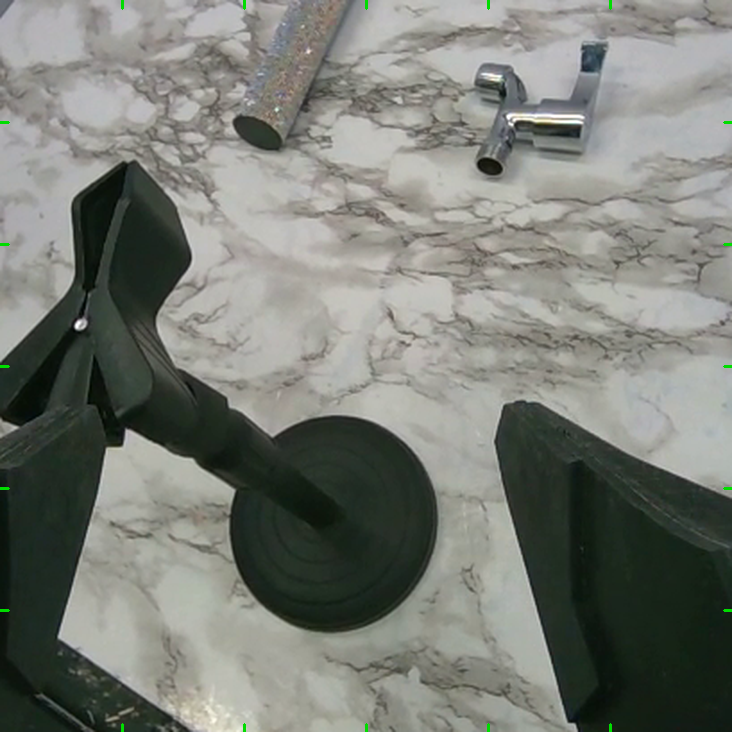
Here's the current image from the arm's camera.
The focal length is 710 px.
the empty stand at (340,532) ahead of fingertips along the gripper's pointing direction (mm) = 67
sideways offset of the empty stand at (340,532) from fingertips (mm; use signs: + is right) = +14
